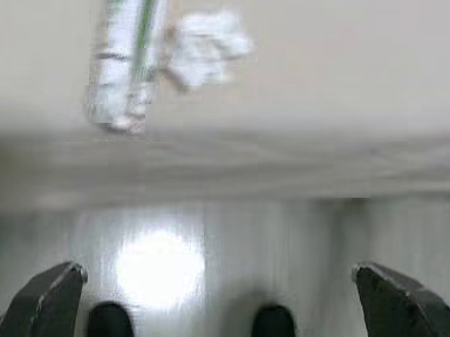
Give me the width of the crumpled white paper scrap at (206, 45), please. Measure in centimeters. Just about 5.2 cm.
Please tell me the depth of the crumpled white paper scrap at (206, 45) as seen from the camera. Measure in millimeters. The crumpled white paper scrap at (206, 45) sits about 275 mm away.
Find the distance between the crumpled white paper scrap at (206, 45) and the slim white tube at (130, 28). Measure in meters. I get 0.044 m.
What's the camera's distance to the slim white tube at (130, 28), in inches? Estimated at 10.7 in.
